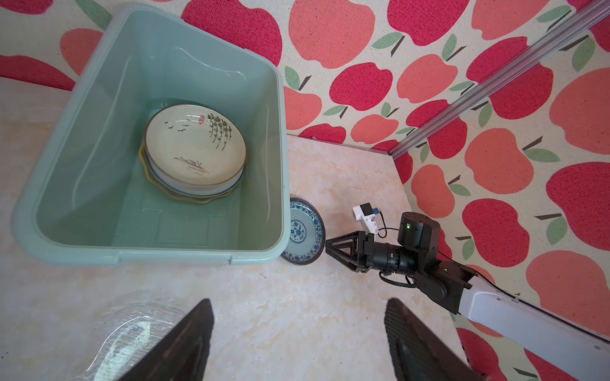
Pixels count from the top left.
Suppose the planner mirrors the frame horizontally. Which side, left or right, holds the white plate at (193, 142)?
Right
Should a person facing the camera turn left to look at the white plate at (193, 142)?
No
